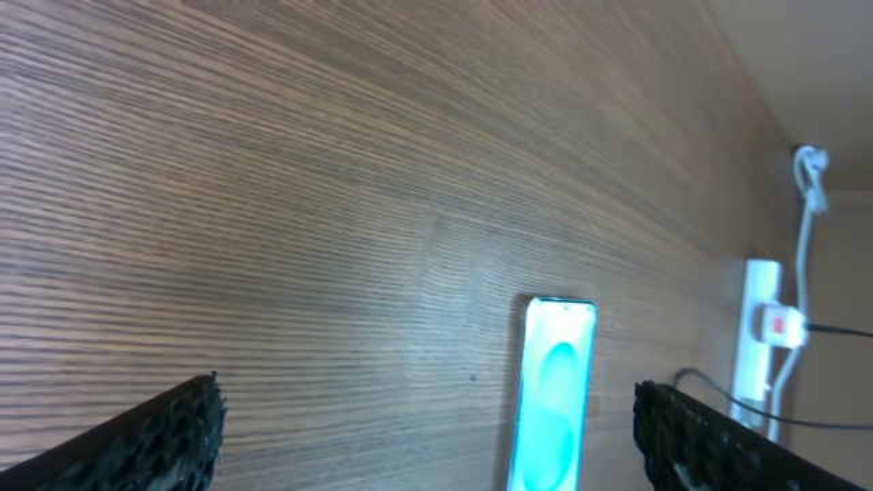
[request] Is the fingertip distance to the phone shorter than 100 mm? Format: JSON
[reply] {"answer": false}
